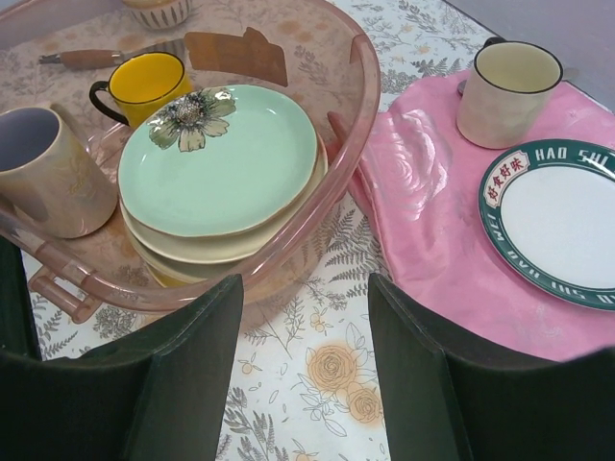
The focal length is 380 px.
With sorted(objs, key=lambda o: -o.x), would the yellow mug appear after or before a detection at the image's centre column? -> After.
Which side of the yellow mug is its far side from the gripper, left or right, as the camera sees it? -> Left.
If x were measured rightward from the left edge, which of the pink cloth at pixel 419,173 and the image centre would have the higher x, the object or the centre? -> The object.
